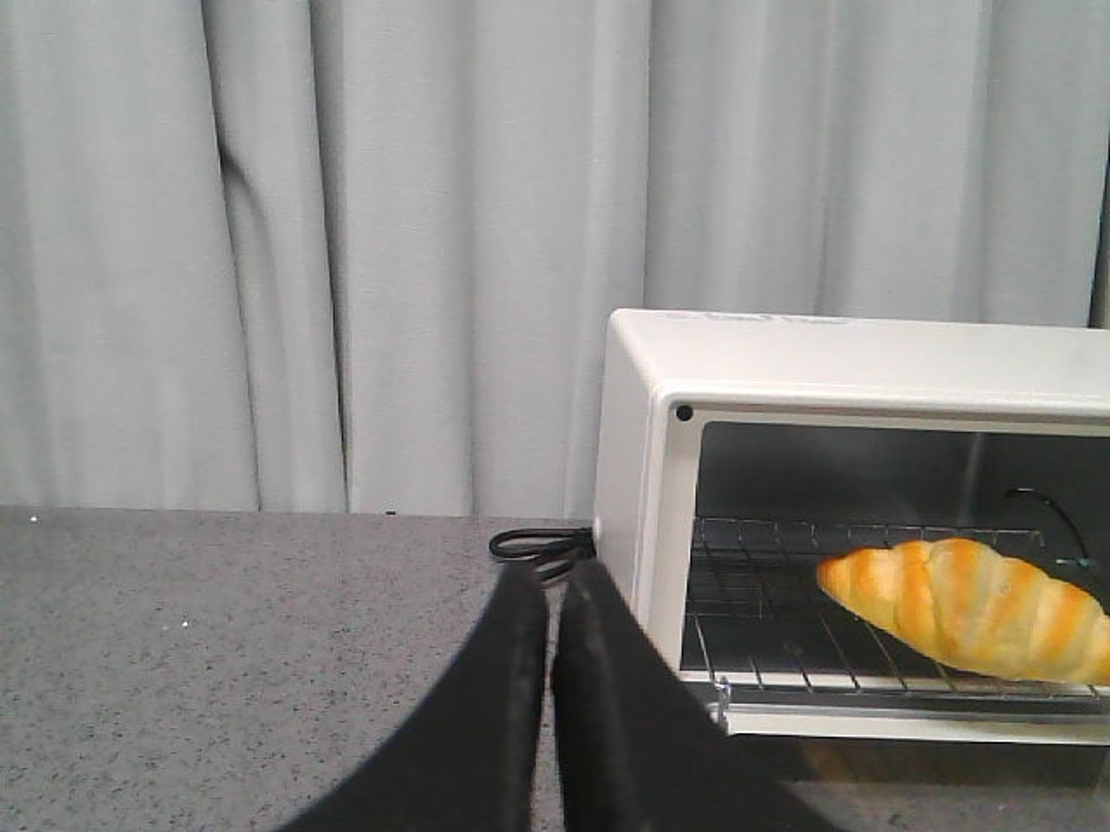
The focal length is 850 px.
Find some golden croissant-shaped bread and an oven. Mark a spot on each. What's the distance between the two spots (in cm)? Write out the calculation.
Golden croissant-shaped bread: at (980, 611), depth ~ 40.0 cm
Oven: at (927, 406), depth ~ 39.9 cm
Offset in the image plane ~ 9.8 cm
Depth offset = 40.0 - 39.9 = 0.1 cm
Distance = sqrt(offset in the image plane**2 + depth offset**2) = sqrt(9.8**2 + 0.1**2) = 9.8 cm
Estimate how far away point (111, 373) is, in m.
0.70
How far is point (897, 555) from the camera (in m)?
0.44
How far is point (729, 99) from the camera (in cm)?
66.5
